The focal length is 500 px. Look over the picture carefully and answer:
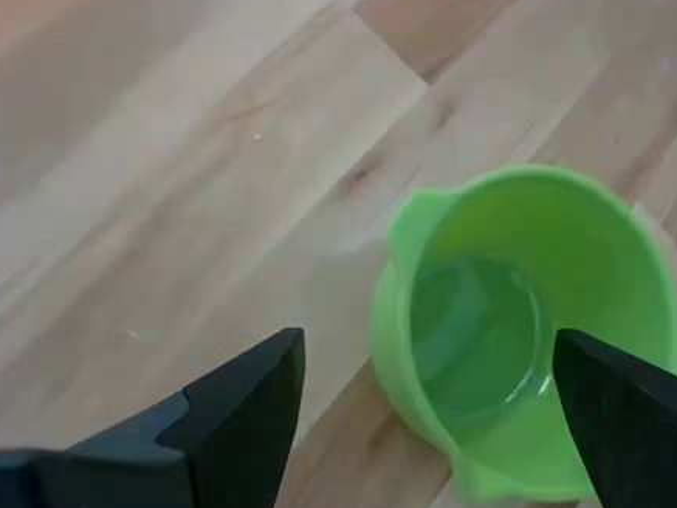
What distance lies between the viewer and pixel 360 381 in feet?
0.50

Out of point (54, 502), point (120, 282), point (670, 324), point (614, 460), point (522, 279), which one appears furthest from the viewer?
point (522, 279)

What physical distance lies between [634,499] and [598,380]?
0.02m

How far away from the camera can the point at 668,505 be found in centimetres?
6.5

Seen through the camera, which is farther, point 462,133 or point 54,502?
point 462,133

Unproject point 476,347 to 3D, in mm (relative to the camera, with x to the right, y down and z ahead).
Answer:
(45, 31, 161)

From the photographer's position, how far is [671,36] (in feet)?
0.67

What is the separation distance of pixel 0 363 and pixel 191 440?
0.326ft

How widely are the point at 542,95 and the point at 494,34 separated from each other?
29 millimetres

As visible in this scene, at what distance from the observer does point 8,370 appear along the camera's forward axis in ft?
0.44

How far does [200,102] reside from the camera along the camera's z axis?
15.7 centimetres

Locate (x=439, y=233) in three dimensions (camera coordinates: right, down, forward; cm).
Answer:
(2.5, -0.5, 12.2)

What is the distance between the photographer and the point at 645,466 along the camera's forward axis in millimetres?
71

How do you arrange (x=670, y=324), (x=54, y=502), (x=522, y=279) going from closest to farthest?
(x=54, y=502) → (x=670, y=324) → (x=522, y=279)

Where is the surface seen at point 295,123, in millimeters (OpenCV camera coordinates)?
(-13, -41, 162)

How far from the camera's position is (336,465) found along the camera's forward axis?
0.480 feet

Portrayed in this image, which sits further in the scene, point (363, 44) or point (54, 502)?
point (363, 44)

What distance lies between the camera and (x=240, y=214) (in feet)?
0.51

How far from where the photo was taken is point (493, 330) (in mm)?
163

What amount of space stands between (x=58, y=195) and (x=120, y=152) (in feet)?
0.07

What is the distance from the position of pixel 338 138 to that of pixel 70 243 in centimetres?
8.3

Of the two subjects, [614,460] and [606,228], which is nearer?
[614,460]
